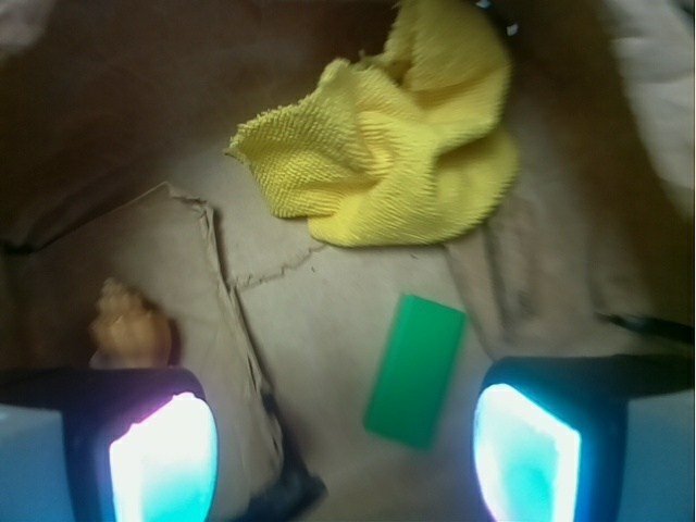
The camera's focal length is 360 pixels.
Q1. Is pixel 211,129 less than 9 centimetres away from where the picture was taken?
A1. nope

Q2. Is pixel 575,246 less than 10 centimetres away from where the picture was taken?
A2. nope

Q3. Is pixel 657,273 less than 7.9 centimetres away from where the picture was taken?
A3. nope

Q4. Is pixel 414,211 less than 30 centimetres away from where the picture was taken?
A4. yep

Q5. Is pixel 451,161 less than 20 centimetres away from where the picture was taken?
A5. yep

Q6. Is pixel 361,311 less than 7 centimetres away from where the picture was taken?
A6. nope

